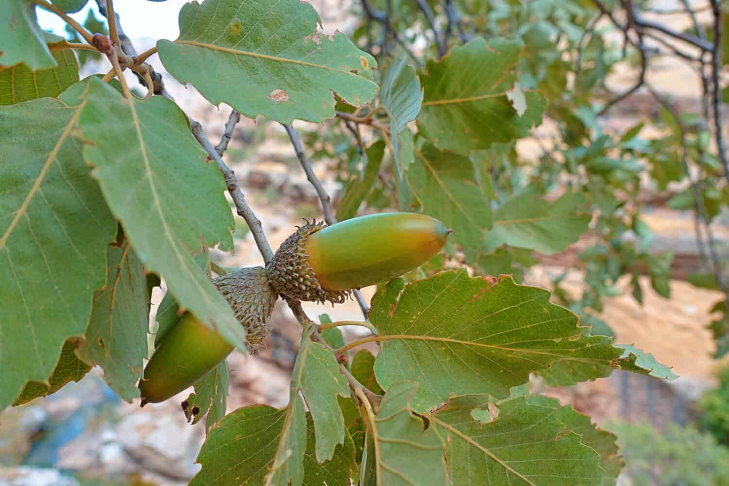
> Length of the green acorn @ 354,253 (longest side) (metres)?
0.044 metres or so.
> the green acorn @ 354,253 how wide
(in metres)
Close to 0.016 metres.
